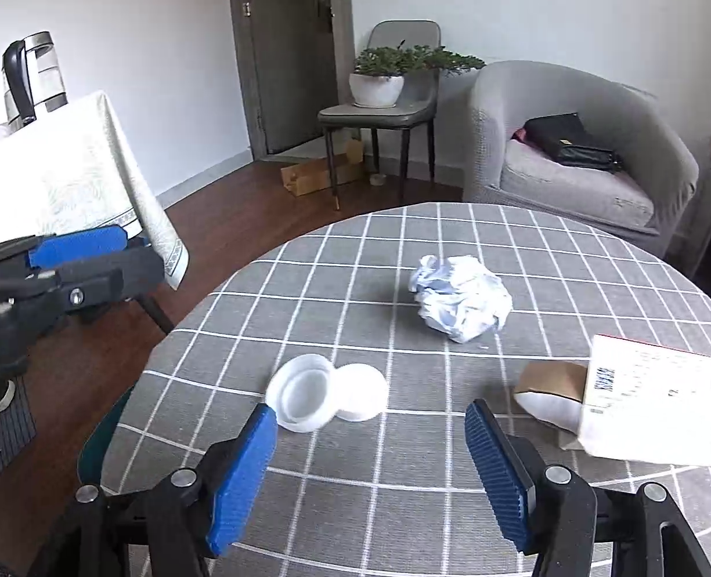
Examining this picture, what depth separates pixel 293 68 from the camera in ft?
7.234

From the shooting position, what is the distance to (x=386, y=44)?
52.29 inches

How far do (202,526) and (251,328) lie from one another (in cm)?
17.4

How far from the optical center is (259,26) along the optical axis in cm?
183.2

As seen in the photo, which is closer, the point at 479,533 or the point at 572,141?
the point at 479,533

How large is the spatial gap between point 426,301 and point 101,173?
1.983ft

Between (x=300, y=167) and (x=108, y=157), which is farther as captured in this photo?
(x=300, y=167)

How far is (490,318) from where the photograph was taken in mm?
186

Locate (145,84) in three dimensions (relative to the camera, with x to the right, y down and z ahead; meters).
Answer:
(-1.141, -1.123, 1.458)

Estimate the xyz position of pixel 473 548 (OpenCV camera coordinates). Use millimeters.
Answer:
(48, 106, 112)

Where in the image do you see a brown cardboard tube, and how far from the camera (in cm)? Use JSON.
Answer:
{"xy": [551, 380], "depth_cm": 14.4}

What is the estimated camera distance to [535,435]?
151 mm

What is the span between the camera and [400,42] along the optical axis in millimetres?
1289

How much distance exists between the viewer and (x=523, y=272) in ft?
0.835

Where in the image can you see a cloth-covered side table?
[52,175]

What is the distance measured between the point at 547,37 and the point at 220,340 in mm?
1574

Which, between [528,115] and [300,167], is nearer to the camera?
[528,115]

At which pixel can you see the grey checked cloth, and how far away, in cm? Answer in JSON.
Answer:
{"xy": [371, 530], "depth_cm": 12.4}

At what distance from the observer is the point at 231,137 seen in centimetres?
209.4

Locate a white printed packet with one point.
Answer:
(656, 403)

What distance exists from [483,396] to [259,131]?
96.60 inches

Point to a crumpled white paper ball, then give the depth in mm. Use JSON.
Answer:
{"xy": [461, 294], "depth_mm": 190}
